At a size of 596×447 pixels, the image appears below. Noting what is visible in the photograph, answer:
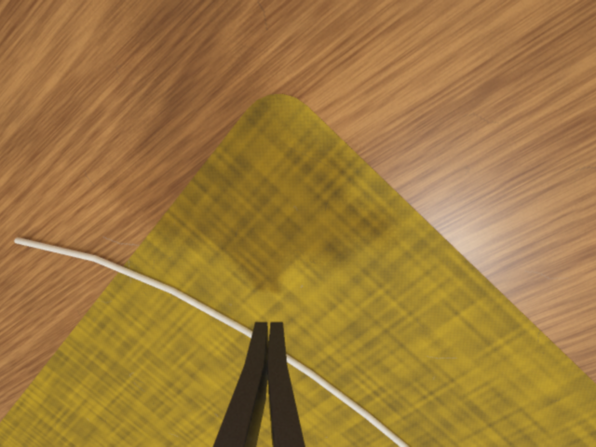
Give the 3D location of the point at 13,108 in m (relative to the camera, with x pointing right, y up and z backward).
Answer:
(-0.137, 0.055, -0.180)

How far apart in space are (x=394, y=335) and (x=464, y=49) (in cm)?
12.8

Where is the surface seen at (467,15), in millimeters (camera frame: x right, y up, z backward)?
(60, 74, -136)

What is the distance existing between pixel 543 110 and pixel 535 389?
0.427ft

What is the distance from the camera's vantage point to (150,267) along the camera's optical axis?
0.650 ft

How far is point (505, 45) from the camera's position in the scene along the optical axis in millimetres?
137

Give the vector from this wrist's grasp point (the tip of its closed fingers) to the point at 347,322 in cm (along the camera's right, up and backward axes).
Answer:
(3.7, 0.0, -2.8)

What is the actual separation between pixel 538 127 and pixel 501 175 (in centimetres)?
2.1

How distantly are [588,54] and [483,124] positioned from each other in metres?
0.038

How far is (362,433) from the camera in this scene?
0.213m

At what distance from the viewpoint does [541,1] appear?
5.16 inches

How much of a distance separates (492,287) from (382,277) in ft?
0.155

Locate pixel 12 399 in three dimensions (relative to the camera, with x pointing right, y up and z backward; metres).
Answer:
(-0.198, -0.122, -0.259)

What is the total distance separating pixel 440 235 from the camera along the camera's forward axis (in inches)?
6.50

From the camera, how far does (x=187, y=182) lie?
17.8 centimetres

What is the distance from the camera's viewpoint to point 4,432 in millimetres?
273

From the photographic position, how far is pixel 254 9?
0.481 ft

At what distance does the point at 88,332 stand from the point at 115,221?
0.079 meters

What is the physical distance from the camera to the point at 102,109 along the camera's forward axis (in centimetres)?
17.2
